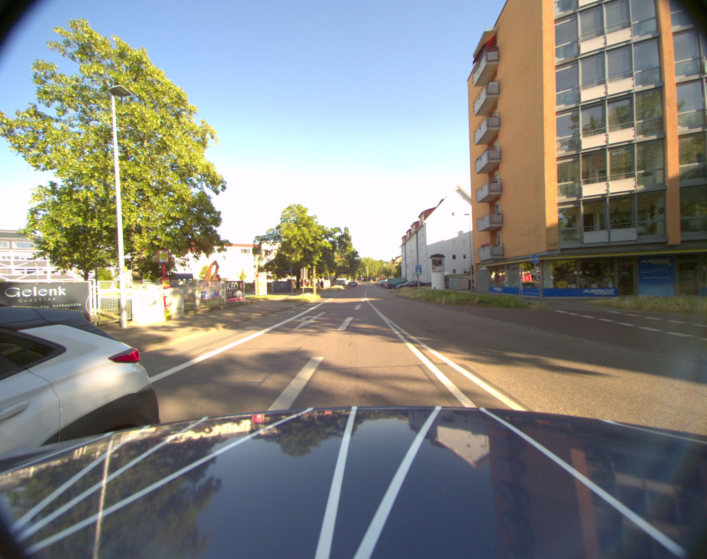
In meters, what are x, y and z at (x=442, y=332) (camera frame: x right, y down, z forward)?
(2.84, 1.64, 8.09)

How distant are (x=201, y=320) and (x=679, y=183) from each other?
2542 centimetres

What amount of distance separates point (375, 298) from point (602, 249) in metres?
15.8

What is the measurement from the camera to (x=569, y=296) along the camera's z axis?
51.6 feet

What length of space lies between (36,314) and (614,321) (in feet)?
61.8

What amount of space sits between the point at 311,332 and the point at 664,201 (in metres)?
19.6

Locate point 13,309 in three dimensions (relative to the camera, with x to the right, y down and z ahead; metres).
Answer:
(-9.30, 0.73, 6.75)

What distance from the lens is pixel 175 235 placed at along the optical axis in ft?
39.6

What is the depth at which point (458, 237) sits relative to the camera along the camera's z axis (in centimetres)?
4686

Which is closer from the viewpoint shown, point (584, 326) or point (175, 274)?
point (584, 326)

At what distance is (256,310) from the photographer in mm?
15749

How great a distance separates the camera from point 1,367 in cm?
129

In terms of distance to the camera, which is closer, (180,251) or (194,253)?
(180,251)

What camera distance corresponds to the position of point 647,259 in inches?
571

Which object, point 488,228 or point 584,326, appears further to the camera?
point 488,228

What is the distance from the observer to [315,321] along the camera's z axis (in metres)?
11.0

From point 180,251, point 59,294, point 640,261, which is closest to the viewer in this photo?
point 59,294

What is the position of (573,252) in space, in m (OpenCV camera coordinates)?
(13.16, -1.80, 14.96)

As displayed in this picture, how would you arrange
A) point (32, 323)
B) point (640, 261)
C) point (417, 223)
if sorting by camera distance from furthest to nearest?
point (417, 223) → point (640, 261) → point (32, 323)

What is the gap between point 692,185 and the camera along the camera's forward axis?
503 inches

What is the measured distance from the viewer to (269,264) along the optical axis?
143ft

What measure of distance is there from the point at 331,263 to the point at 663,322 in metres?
36.7

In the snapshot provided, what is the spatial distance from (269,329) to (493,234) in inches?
874
